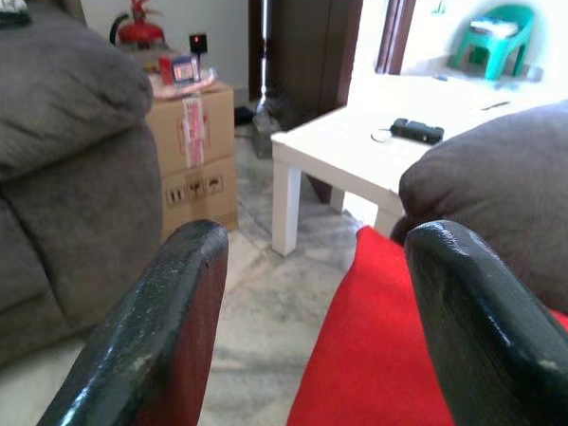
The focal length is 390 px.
I'm trying to tell which is farther from the camera, the spot at pixel column 329, row 136 or the spot at pixel column 43, row 267.
a. the spot at pixel column 43, row 267 b. the spot at pixel column 329, row 136
Answer: b
How far away from the viewer does the spot at pixel column 286, row 249 sit?
a. 179.3 cm b. 317.4 cm c. 561.7 cm d. 101.3 cm
Answer: d
Quick one: the spot at pixel column 388, row 130 nearer the lens than the spot at pixel column 148, row 192?
a. Yes b. No
Answer: b
Quick one: depth of the spot at pixel column 503, row 140?
a. 25.8 cm b. 37.0 cm
Answer: b
